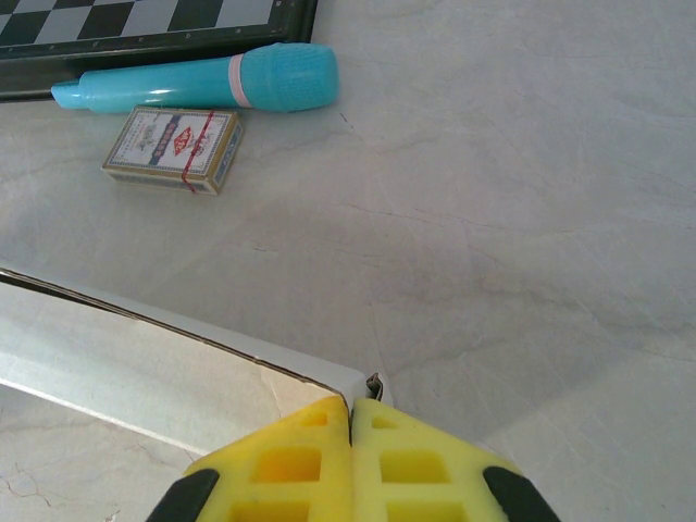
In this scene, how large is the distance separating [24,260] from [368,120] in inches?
10.47

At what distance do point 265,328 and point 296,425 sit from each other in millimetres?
177

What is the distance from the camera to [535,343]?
0.222 m

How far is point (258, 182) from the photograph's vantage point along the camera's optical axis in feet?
0.975

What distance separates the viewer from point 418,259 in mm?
253

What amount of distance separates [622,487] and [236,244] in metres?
0.243

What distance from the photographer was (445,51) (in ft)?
1.045

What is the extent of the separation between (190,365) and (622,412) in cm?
20.3

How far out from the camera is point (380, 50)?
330 millimetres

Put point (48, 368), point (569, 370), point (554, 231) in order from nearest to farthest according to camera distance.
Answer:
1. point (48, 368)
2. point (569, 370)
3. point (554, 231)

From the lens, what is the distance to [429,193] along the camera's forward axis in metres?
0.270

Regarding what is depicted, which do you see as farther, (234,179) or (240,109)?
(240,109)

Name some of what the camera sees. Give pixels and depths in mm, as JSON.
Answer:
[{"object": "teal marker", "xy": [207, 82], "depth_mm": 302}, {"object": "black-and-grey checkerboard", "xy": [131, 27], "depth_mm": 329}]

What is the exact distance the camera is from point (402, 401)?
8.72 inches

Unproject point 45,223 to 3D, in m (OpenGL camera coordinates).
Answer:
(-0.222, 0.029, -0.315)

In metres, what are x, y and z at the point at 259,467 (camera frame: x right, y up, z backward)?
(-0.013, -0.033, -0.068)

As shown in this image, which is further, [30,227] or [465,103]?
[30,227]

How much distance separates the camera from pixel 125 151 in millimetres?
305
